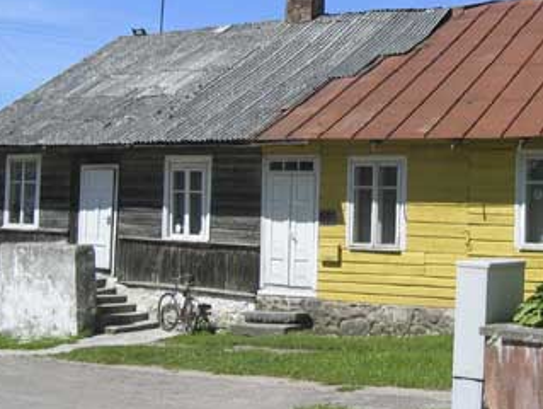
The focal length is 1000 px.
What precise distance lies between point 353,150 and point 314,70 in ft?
11.1

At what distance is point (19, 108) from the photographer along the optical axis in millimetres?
23730

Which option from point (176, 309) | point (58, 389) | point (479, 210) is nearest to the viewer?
point (58, 389)

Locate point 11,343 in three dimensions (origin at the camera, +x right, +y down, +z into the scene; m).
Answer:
(-4.64, 2.48, 18.44)

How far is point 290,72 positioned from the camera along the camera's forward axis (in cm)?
1970

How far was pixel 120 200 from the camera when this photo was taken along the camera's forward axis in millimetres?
20177

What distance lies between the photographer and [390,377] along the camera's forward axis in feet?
38.2

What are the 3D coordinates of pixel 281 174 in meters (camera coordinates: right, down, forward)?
(0.18, -0.52, 17.52)

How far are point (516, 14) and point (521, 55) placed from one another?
2060mm

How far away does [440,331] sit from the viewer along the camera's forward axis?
51.1 feet

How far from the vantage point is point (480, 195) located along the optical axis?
597 inches

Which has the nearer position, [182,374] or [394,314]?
[182,374]

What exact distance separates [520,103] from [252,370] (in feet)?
19.3

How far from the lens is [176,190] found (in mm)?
19372

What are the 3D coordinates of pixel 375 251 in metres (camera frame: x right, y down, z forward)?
(1.70, 0.77, 16.30)

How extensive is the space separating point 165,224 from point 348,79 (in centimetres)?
450

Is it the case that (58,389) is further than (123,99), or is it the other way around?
(123,99)

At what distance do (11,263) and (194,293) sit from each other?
3538 millimetres

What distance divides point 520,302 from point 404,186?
747 centimetres

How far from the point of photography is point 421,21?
1977cm

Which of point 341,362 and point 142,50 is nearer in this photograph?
point 341,362

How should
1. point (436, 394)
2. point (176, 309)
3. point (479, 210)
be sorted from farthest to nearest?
1. point (176, 309)
2. point (479, 210)
3. point (436, 394)

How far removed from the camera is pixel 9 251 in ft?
63.3
